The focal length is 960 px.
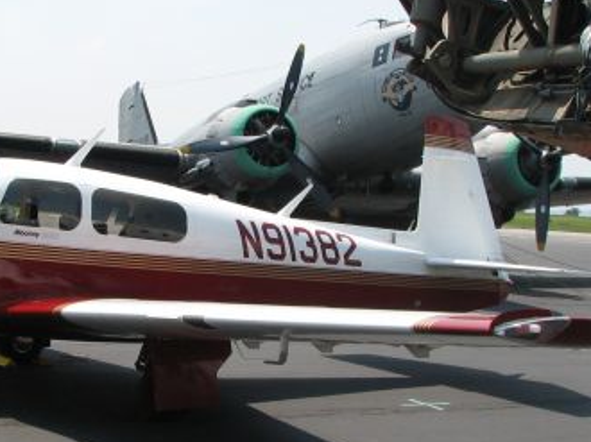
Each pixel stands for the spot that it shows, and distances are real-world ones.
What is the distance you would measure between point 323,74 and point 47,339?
42.3 feet

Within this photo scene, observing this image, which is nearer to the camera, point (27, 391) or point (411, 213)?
point (27, 391)

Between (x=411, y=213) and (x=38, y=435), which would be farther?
(x=411, y=213)

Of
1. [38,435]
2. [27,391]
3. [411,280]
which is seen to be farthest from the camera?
[411,280]

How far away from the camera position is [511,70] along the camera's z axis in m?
3.98

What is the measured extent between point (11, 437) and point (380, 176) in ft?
50.5

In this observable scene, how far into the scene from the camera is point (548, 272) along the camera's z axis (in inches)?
438

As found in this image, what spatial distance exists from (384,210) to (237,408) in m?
14.0

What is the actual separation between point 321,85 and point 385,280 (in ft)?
36.4

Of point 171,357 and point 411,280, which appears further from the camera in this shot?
point 411,280

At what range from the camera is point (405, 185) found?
21860 mm

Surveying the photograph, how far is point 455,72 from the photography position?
4128 mm

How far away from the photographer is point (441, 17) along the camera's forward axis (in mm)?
4209

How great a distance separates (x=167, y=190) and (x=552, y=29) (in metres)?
5.62

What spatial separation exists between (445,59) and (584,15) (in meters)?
0.56

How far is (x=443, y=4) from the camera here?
4187 mm

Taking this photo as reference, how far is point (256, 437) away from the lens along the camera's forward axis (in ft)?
24.3

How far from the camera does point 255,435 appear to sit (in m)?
7.46

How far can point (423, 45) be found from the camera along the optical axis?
419cm

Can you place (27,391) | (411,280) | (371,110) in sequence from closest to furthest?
(27,391) < (411,280) < (371,110)

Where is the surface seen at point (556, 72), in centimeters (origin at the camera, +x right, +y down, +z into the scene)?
(100, -57, 386)

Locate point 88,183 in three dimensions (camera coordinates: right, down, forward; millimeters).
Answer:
(-1839, -336, 8459)

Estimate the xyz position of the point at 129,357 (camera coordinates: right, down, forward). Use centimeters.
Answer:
(-180, 148, 1033)
